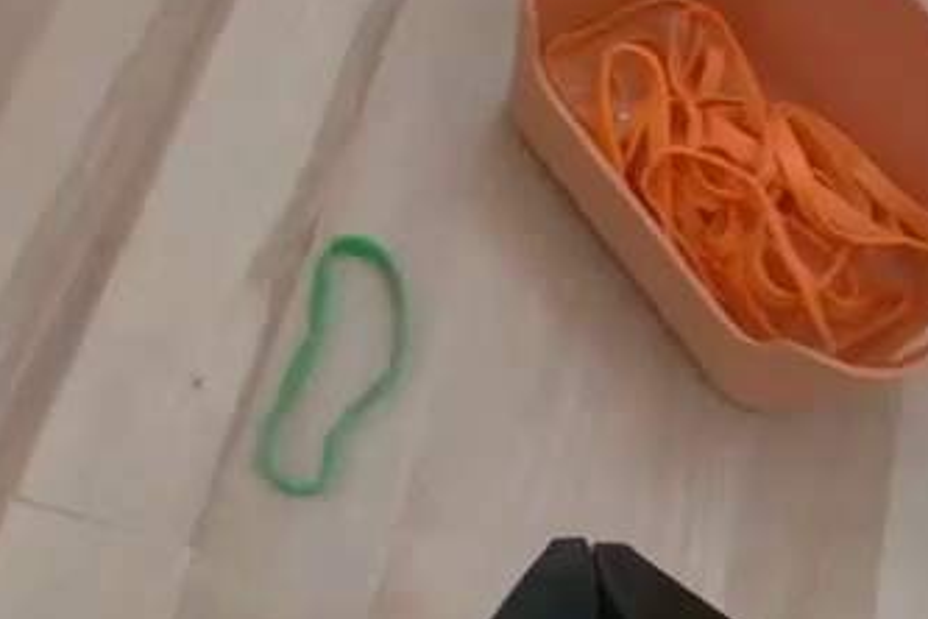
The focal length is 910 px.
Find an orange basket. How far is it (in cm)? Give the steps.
Pixel: (851, 51)
Edge pixels: (611, 244), (917, 2)
Span in the image = sqrt((917 - 611)^2 + (244 - 2)^2) = 390 px
Actual span: about 10.9 cm
Depth = focal length * actual span / span in the image = 910 * 10.9 / 390 = 25.4 cm
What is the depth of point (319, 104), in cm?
27.1
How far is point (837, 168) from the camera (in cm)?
27.7
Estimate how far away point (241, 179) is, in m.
0.259
